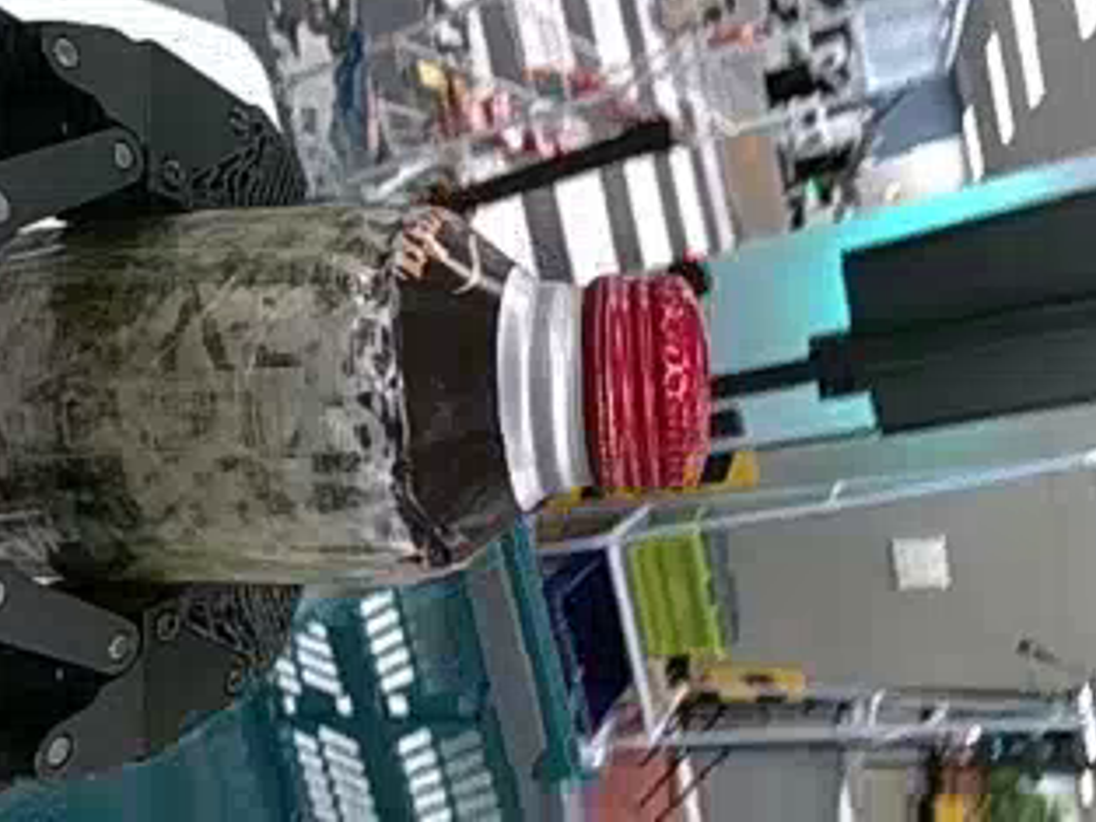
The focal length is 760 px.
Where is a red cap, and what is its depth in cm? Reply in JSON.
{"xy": [642, 320], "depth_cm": 12.9}
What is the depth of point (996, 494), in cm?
191.3
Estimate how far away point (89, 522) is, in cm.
13.6
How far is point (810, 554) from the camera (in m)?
2.127
